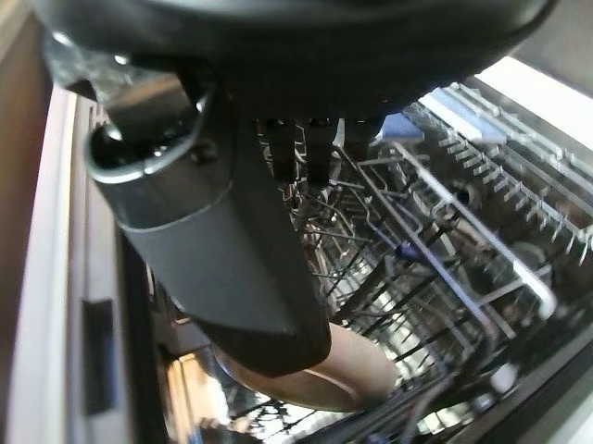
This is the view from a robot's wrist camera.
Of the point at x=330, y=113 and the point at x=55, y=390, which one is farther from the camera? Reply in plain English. The point at x=55, y=390.
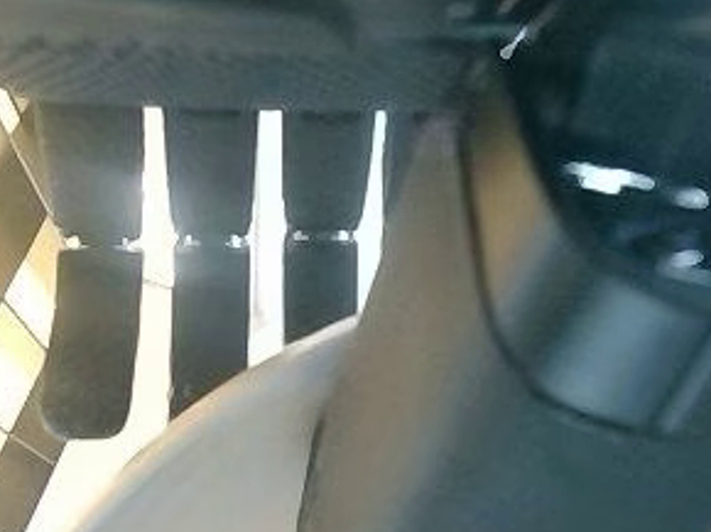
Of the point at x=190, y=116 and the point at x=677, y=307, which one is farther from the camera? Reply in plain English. The point at x=190, y=116.
